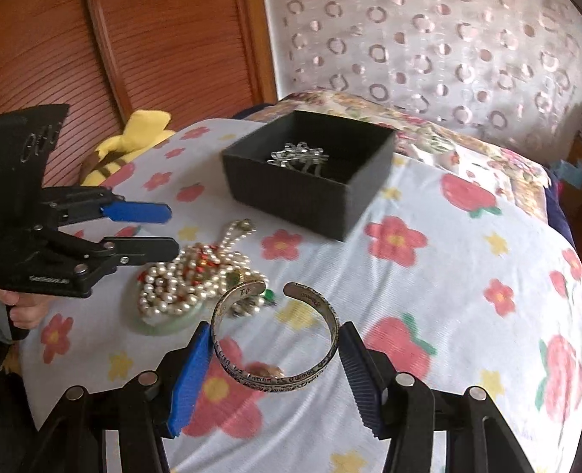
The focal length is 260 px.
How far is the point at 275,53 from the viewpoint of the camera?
187.7 cm

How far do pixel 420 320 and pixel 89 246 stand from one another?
22.0 cm

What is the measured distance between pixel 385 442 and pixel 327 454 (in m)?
0.034

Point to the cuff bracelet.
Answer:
(275, 336)

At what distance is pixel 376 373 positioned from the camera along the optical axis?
2.93 inches

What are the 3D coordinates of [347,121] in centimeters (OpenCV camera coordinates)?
(6.2, -12.5, 26.2)

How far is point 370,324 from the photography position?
16.2 cm

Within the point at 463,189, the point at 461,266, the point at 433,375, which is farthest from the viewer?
the point at 463,189

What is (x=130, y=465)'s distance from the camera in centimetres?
3.3

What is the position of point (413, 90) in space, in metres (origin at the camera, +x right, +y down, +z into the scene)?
(0.897, -1.081, 1.543)

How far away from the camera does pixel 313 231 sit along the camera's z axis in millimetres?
225

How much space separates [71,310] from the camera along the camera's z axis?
7.14 inches

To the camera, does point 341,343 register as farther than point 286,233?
No

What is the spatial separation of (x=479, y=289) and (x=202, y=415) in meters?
0.221

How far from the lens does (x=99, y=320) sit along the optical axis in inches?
6.82

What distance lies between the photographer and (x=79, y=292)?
107mm

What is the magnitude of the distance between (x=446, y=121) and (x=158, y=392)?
2.110m

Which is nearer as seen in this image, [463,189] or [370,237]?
[370,237]
